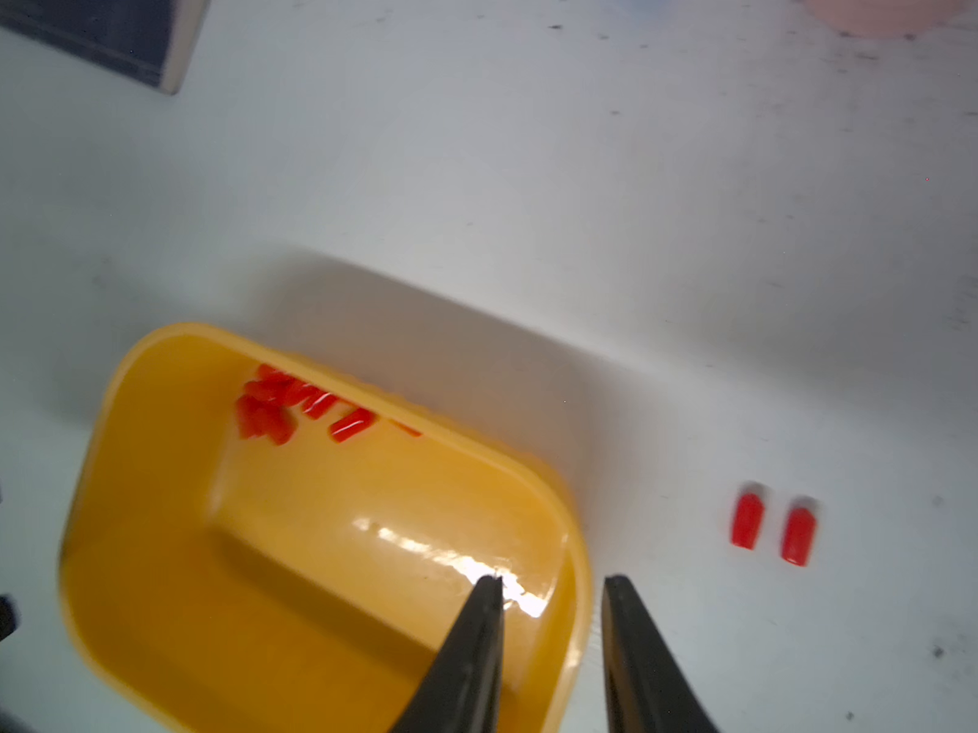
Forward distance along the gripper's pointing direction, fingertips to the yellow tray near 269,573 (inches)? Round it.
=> 4
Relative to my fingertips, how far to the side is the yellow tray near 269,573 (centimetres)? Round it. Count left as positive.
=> +16
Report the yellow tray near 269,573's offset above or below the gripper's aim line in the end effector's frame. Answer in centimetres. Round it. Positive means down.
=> +12
